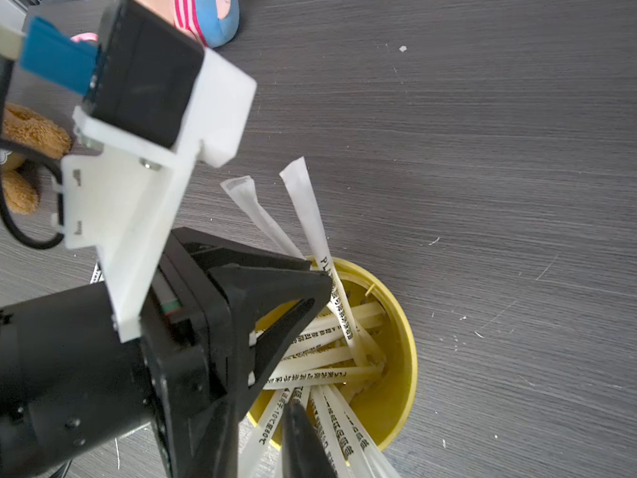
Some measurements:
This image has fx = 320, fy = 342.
For pixel x=626, y=448 and pixel x=54, y=364, how much farther from the camera is the first (centimetres)? Leave out the unit.
Answer:
20.1
Given pixel x=134, y=101 and pixel x=486, y=301, return the one closer to the camera.
Answer:
pixel x=134, y=101
Is pixel x=445, y=8 further away from the camera than pixel x=0, y=407? Answer yes or no.
Answer:
Yes.
Quick one: depth of pixel x=571, y=91 (centimetres)? Leave out the unit.
Answer:
34.9
In the actual world, pixel x=0, y=407 is how far from pixel x=54, y=364 (centimetres)? Leave out the unit.
Answer:
1.8
